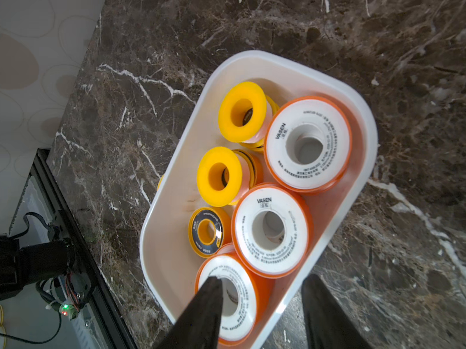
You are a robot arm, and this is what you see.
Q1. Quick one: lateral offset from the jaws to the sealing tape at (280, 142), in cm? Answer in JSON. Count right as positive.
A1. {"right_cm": 1.5}

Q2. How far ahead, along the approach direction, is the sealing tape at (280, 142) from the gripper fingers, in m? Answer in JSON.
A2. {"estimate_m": 0.100}

